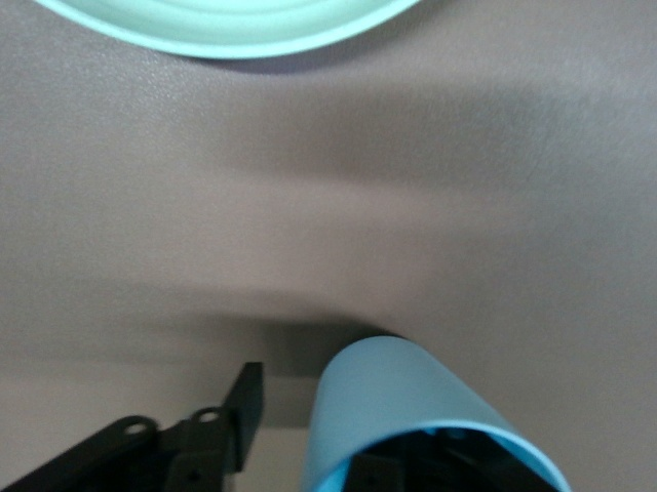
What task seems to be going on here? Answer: Moving tableware
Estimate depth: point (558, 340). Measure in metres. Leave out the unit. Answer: 0.181
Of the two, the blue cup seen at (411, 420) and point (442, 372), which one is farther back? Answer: point (442, 372)
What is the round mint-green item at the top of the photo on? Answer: The round mint-green item is on a plain greyish surface.
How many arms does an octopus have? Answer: Eight arms
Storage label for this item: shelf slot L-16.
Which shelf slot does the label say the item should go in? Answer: The item should go in shelf slot L-16.
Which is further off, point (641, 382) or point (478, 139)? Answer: point (641, 382)
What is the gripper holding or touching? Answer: A blue cup
